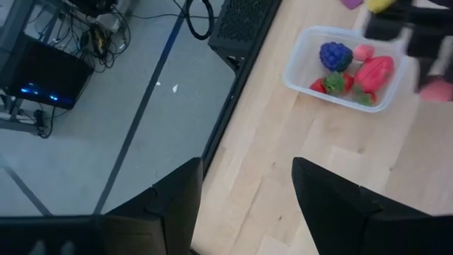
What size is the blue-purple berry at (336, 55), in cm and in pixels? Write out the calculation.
True size ≈ 5.0 cm
Edge pixels: (336, 42), (336, 71)
Size in the image = 71 − 42 = 29 px
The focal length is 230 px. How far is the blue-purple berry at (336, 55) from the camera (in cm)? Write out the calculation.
Distance = focal length × true size / size in the image = 230 × 5.0 / 29 = 39.7 cm
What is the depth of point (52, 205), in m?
2.070
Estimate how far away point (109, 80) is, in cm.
203.2
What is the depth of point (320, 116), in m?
0.422
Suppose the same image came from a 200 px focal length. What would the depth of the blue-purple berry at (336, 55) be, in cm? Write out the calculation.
Distance = focal length × true size / size in the image = 200 × 5.0 / 29 = 34.5 cm
